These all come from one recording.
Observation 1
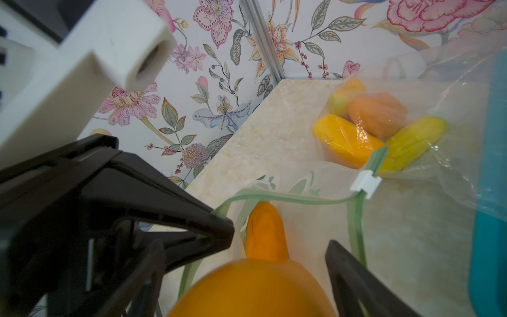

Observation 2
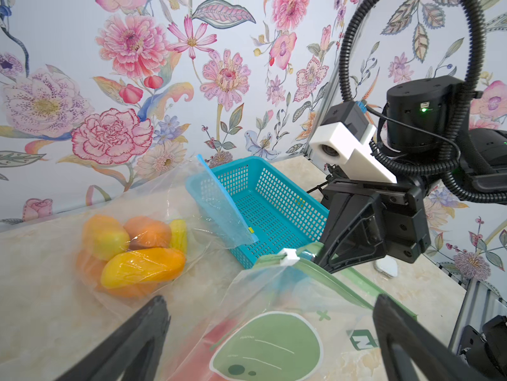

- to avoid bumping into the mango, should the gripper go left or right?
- right
